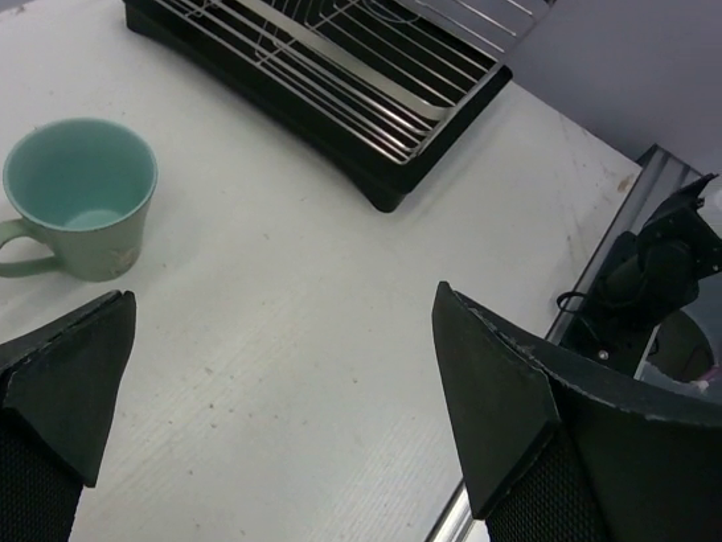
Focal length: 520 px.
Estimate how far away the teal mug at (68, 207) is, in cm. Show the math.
Actual size ≈ 12.3 cm
Edges: (54, 269), (89, 119)
Size in the image = √((89 - 54)² + (269 - 119)²) = 154 px
Distance = focal length · actual size / size in the image = 520 · 12.3 / 154 = 41.5 cm
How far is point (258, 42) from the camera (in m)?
0.59
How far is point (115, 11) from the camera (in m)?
0.64
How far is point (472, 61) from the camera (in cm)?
65.7
